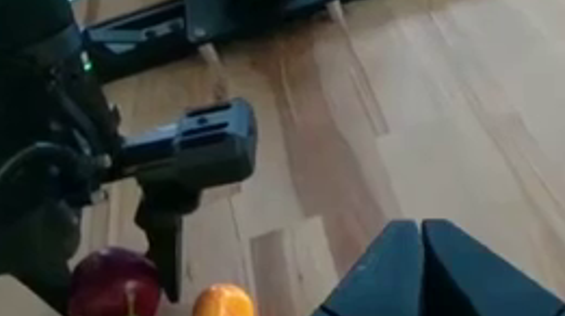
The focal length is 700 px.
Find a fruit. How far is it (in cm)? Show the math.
Pixel: (115, 286)
Endpoints: (70, 287), (159, 287)
Size in pixels = 159 - 70 = 89 px
Physical size ≈ 4.4 cm
Depth = focal length × physical size / size in pixels = 700 × 4.4 / 89 = 34.6 cm
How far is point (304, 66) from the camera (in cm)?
52.5
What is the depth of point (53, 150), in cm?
26.8
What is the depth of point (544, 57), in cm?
46.6
